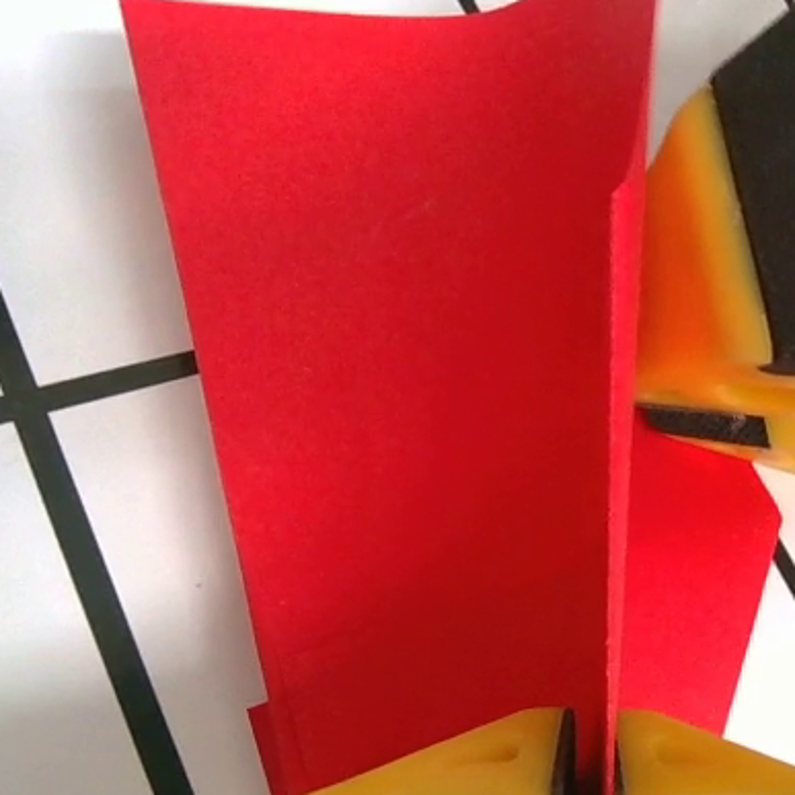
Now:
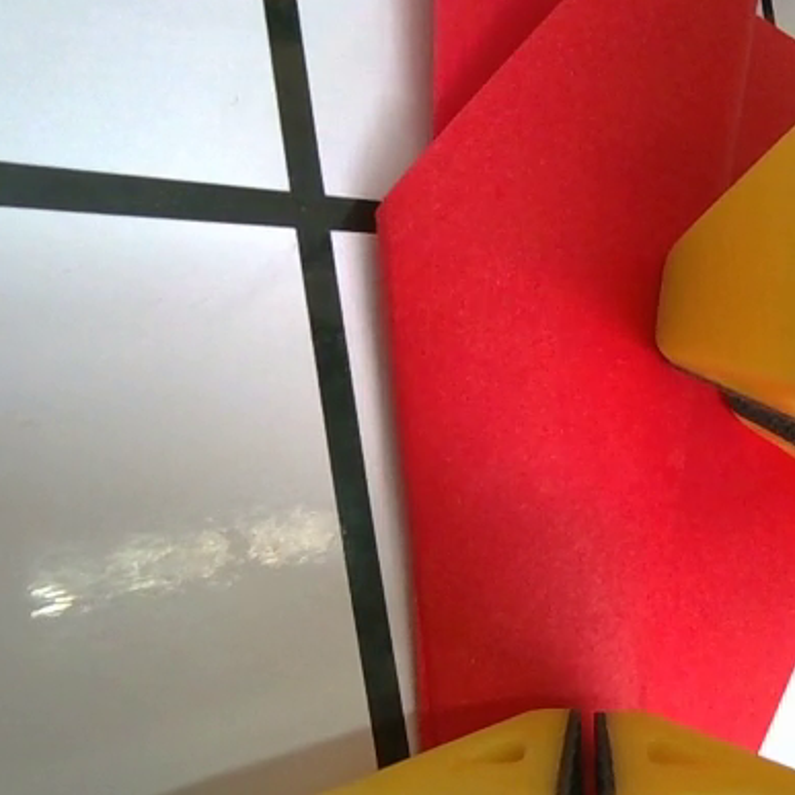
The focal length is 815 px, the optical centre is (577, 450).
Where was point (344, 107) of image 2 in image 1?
[45, 315]
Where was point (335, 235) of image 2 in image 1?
[55, 414]
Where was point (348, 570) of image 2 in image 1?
[113, 684]
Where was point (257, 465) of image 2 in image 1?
[6, 619]
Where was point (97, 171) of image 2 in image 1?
out of view
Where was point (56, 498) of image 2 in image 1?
out of view
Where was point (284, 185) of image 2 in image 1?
out of view
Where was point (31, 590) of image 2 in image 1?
out of view
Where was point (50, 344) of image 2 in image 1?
out of view
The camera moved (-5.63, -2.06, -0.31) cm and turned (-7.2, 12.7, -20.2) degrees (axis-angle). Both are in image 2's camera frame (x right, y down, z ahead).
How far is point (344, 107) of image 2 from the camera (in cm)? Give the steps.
Match in image 1: (45, 315)
Lens distortion: small
Without the rotation = (45, 315) rotated by (7.2, -12.7, 20.2) degrees = (-168, -88)
Disparity in x = -168 - 344 = -512 px
Pixels from centre = -168 - 577 = -745 px
Depth = (focal length * move right - pixels from centre * move ahead) / disparity = (815 * (-5.63) - (-745) * (-0.31)) / (-512) = (-4588.45 - 230.95) / (-512) = -4819.4 / (-512) = 9.4 cm
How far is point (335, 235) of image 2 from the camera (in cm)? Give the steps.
Match in image 1: (55, 414)
Lens distortion: small
Without the rotation = (55, 414) rotated by (7.2, -12.7, 20.2) degrees = (-188, 38)
Disparity in x = -188 - 335 = -523 px
Pixels from centre = -188 - 577 = -765 px
Depth = (focal length * move right - pixels from centre * move ahead) / disparity = (815 * (-5.63) - (-765) * (-0.31)) / (-523) = (-4588.45 - 237.15) / (-523) = -4825.6 / (-523) = 9.2 cm
